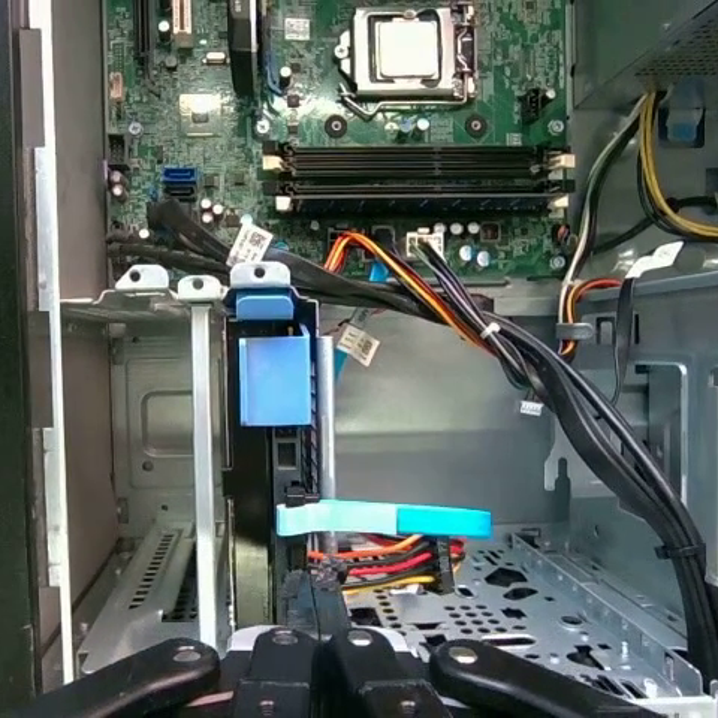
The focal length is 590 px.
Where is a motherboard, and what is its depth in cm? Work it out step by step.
Location: (403, 123)
Edges: (108, 141), (566, 141)
Span in pixels = 566 - 108 = 458 px
True span ≈ 24.4 cm
Depth = focal length · true span / span in pixels = 590 · 24.4 / 458 = 31.4 cm
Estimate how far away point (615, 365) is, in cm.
25.4
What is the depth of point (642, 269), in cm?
25.4
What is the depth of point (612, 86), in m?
0.30
